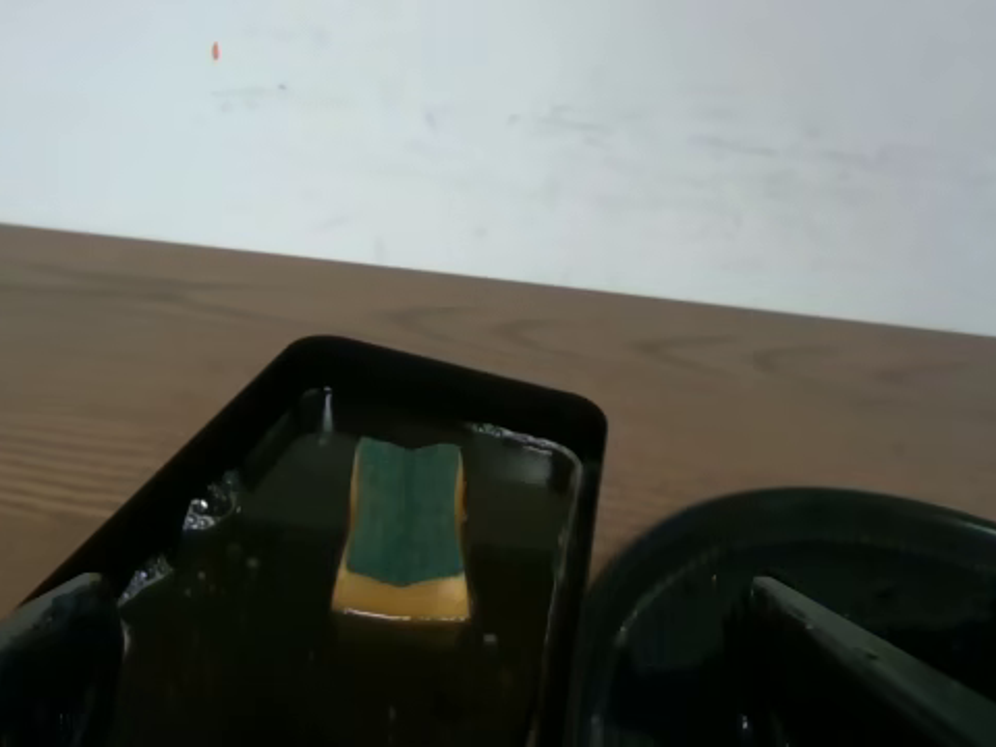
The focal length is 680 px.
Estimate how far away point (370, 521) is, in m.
0.292
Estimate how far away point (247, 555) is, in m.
0.306
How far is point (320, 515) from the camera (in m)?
0.333
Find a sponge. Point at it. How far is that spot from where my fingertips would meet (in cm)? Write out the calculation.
Where the fingertips would meet: at (420, 613), depth: about 9.5 cm
Sponge: at (401, 582), depth: about 26.9 cm
Ahead = object depth - fingertip depth = 26.9 - 9.5 = 17.4 cm
Right of the fingertips: about -0.9 cm
Down from the fingertips: about 4.9 cm
Straight-line distance = sqrt(ahead^2 + right^2 + down^2) = sqrt(17.4^2 + (-0.9)^2 + 4.9^2) = 18.1 cm
